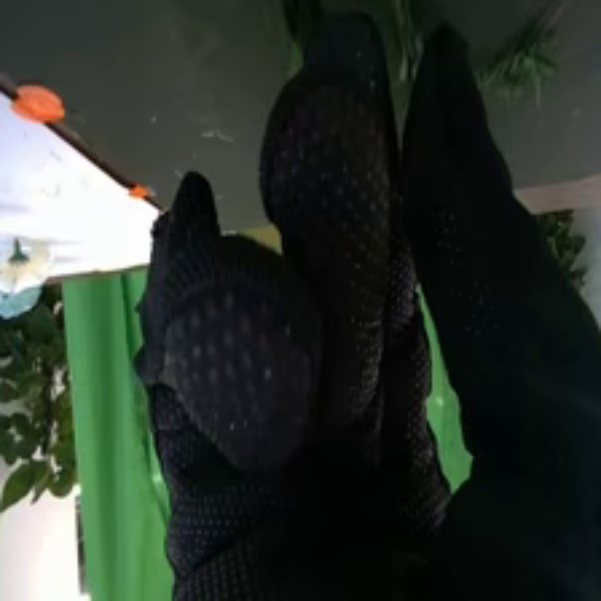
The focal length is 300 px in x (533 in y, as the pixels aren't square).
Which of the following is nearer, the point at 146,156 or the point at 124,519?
the point at 146,156

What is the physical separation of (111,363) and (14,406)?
208.8 cm

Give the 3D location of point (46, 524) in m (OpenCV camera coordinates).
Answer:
(-2.495, 1.237, 2.924)

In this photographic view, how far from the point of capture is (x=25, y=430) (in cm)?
256.1

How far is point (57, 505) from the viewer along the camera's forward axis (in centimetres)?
303.8

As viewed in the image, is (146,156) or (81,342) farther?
(81,342)

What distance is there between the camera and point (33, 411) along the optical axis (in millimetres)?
2584

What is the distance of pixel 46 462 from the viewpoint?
2.63m

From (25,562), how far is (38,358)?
1.11 m

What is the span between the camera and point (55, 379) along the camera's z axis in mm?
2683

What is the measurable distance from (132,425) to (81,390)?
22.4 cm

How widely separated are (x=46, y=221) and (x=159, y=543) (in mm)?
1283

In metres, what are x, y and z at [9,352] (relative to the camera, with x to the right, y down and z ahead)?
(-2.463, 0.256, 2.521)

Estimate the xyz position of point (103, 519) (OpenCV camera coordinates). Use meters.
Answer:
(-0.854, 0.530, 1.282)

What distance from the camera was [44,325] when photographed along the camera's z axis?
2.56 metres

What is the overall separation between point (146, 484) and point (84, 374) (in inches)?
14.45

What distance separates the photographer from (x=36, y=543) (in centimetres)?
283.1

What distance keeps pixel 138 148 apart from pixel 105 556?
58.68 inches

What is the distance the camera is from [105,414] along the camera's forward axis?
1302 millimetres

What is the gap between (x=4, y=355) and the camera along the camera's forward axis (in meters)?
2.52

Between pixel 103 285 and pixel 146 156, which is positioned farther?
pixel 103 285
